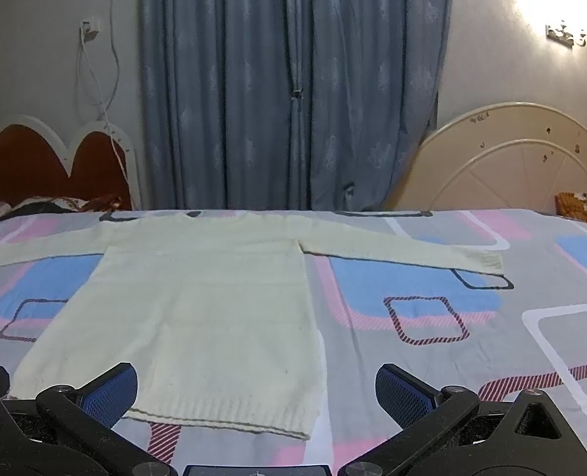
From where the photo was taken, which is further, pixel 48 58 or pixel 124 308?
pixel 48 58

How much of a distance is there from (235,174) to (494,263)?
4.215ft

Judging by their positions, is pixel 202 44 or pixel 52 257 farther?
pixel 202 44

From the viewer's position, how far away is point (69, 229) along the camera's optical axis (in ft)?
2.48

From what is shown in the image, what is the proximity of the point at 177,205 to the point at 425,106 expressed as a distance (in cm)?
128.3

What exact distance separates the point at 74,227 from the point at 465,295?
2.811ft

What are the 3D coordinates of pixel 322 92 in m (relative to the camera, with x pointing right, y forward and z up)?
(0.141, 1.548, 0.662)

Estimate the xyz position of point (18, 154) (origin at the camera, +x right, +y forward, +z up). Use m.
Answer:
(-1.523, 1.569, 0.529)

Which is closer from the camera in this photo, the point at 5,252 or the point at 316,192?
the point at 5,252

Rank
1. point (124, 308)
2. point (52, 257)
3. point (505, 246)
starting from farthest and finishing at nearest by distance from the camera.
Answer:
point (505, 246) > point (52, 257) > point (124, 308)

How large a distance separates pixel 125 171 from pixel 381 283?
1536mm

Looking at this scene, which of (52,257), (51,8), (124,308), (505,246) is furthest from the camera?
(51,8)

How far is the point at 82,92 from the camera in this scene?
1.56 meters

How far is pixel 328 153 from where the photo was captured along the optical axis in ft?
5.36

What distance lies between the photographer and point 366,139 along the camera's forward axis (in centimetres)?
159.9

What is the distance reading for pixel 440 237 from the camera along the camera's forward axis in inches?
29.60

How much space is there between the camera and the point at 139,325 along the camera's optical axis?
0.45m

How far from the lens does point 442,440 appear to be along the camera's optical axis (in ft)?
0.21

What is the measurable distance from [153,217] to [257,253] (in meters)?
0.33

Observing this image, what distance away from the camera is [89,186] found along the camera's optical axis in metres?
1.67

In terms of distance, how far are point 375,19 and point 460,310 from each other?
1463 millimetres

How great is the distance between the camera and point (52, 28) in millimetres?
1401

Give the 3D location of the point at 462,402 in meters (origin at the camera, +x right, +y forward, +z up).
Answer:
(0.045, 0.079, -0.041)
